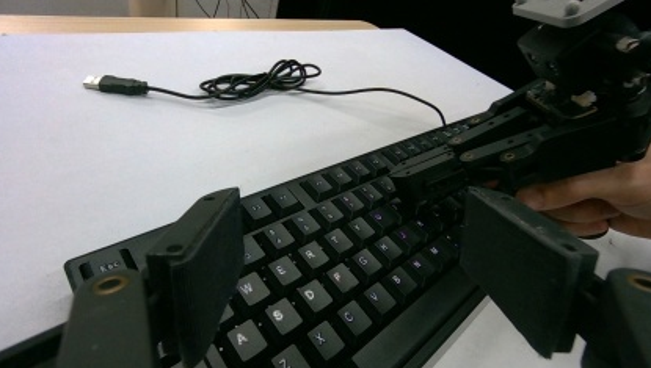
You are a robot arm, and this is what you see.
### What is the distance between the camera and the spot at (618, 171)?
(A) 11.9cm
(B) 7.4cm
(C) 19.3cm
(C)

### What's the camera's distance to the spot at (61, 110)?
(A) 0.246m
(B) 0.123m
(A)

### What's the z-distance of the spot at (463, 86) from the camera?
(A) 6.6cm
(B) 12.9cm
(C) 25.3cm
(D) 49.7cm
(D)

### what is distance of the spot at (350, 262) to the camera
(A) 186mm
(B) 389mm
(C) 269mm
(A)

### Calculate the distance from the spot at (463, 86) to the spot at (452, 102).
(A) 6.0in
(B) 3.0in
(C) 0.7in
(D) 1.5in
(B)

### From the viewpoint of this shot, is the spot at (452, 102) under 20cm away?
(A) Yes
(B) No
(B)

